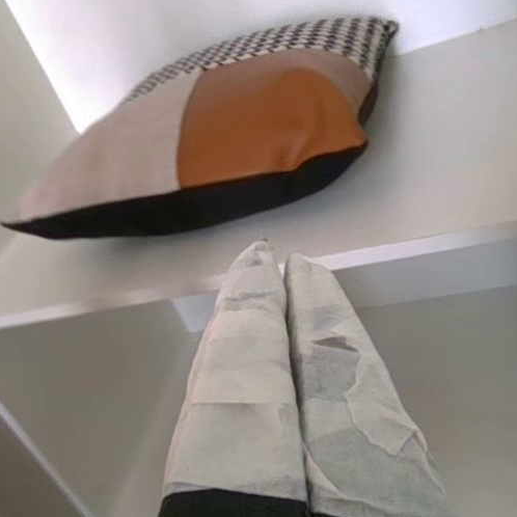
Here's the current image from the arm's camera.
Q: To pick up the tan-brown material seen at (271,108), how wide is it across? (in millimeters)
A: 174
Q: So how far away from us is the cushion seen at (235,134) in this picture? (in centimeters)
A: 62.4
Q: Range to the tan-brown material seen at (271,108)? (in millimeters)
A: 615
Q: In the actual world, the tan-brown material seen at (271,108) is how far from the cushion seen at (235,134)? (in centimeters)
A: 4.1
